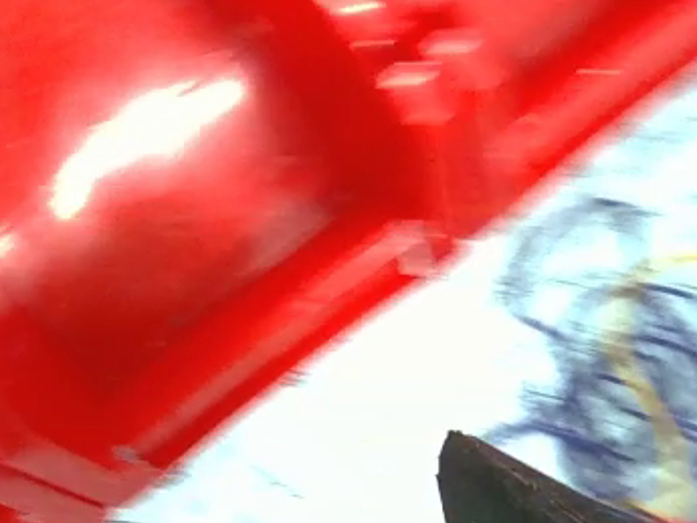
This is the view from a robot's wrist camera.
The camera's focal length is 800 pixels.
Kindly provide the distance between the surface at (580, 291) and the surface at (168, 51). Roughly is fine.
15 centimetres

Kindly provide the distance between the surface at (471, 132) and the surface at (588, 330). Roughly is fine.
12 centimetres

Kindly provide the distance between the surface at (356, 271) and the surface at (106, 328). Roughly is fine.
8 centimetres

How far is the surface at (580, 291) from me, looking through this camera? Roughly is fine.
27 centimetres

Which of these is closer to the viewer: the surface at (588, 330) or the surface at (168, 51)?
The surface at (168, 51)

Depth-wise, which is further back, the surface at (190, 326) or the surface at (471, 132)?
The surface at (190, 326)

